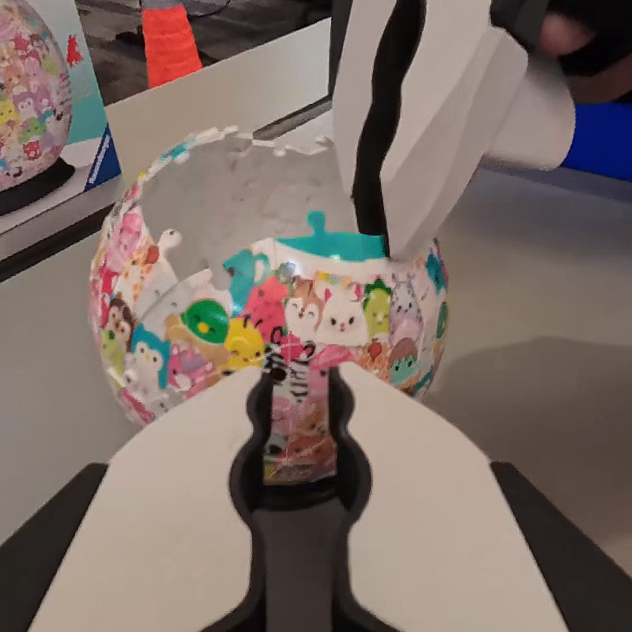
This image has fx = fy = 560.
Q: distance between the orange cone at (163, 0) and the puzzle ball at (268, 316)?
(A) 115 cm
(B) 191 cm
B
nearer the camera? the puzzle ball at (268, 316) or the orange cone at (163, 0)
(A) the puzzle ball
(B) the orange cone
A
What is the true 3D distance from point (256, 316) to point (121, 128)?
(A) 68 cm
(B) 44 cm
B
